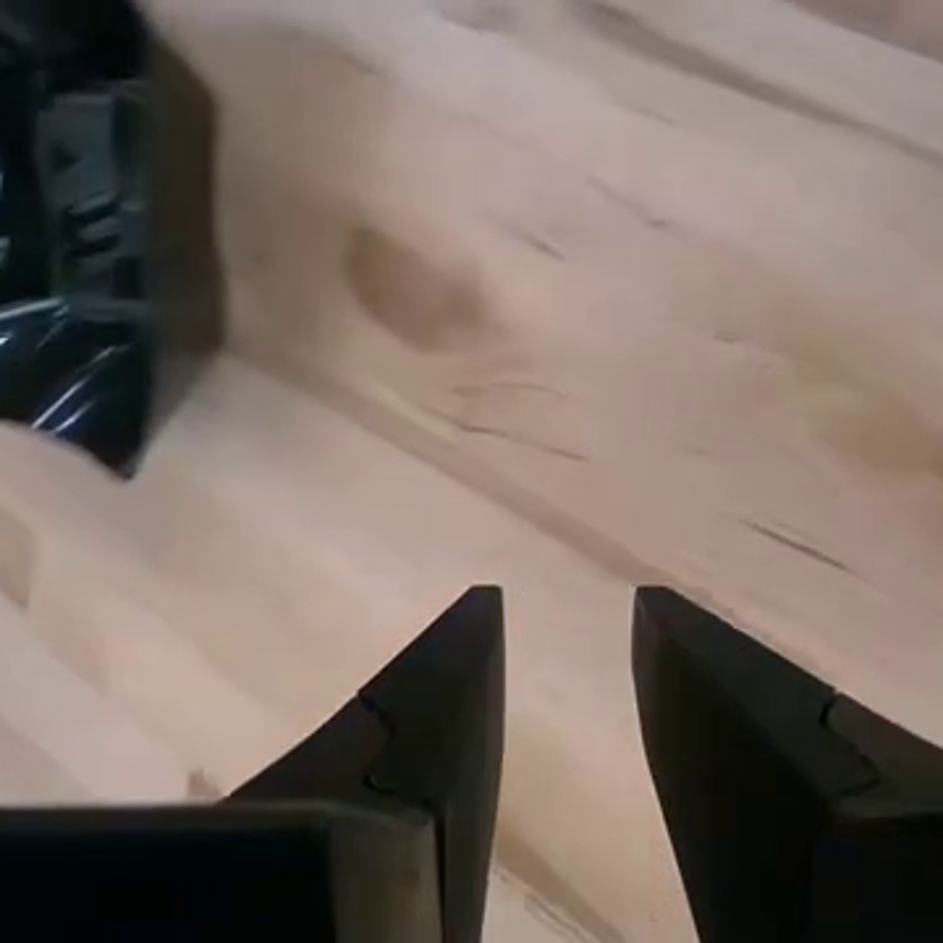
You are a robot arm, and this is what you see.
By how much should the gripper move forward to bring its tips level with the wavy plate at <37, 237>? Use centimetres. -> 10.3 cm.
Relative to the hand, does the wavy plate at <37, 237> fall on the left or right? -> Left.
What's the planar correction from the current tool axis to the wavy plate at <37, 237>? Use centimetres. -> Left 11.6 cm, up 3.9 cm.
